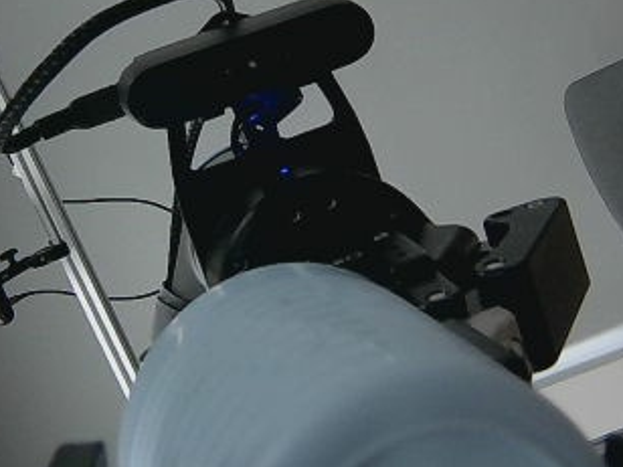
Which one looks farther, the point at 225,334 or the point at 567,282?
the point at 567,282

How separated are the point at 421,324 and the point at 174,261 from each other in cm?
29.5

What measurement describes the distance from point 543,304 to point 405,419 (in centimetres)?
13.2

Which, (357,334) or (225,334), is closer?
(357,334)

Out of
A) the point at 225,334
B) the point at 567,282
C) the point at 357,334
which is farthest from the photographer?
the point at 567,282

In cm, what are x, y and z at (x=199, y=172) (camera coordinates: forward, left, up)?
(36.0, 4.3, 2.3)

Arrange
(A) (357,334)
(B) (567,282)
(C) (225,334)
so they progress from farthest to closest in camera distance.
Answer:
(B) (567,282)
(C) (225,334)
(A) (357,334)

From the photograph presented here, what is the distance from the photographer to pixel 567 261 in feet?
0.889

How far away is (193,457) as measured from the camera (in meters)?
0.145

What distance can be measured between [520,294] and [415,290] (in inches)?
1.05

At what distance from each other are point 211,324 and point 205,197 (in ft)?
0.579

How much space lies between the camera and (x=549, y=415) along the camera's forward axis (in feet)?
0.431

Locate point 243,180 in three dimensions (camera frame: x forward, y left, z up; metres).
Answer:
(0.329, 0.024, 0.018)

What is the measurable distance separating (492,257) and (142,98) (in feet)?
0.441

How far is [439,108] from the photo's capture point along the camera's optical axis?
2.488 metres

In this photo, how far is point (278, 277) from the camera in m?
0.183

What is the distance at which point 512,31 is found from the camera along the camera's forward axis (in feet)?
7.991

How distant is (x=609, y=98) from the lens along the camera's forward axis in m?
1.986

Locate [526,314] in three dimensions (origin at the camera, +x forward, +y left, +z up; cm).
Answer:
(24.5, -5.5, -2.0)

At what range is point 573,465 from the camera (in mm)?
131

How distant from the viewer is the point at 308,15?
0.313 m
